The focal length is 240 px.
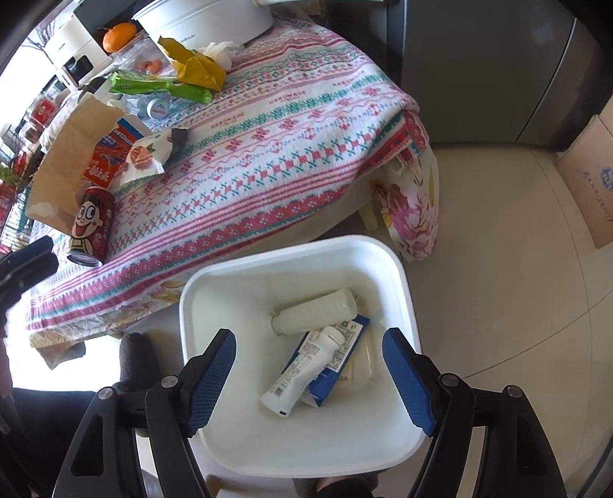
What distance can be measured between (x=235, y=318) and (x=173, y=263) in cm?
12.2

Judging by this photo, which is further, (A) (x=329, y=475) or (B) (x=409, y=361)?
(A) (x=329, y=475)

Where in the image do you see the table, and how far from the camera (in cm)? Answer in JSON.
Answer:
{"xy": [292, 121], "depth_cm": 21.2}

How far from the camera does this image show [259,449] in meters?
0.205

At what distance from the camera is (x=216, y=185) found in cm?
20.3

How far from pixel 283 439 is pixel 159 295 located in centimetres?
23.9

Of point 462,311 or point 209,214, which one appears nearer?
point 209,214

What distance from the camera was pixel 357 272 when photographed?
0.281m

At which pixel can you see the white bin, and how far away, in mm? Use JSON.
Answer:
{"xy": [213, 283], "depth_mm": 246}

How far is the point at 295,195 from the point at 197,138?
14.6 cm

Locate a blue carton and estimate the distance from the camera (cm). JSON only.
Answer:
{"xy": [342, 364], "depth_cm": 34.9}

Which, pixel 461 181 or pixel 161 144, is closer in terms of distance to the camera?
pixel 161 144

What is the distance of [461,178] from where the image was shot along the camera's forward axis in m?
0.484

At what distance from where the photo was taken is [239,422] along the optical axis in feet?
0.780

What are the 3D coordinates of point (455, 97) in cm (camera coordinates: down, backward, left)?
(-30.7, -34.5, -28.9)

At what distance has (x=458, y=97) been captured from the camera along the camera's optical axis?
1.127 feet

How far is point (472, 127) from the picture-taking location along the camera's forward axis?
0.421 m

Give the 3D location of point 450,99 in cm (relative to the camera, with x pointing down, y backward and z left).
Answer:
(-30.1, -35.1, -27.7)

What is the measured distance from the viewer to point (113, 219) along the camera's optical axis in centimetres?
23.3

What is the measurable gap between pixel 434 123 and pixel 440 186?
14.8 cm
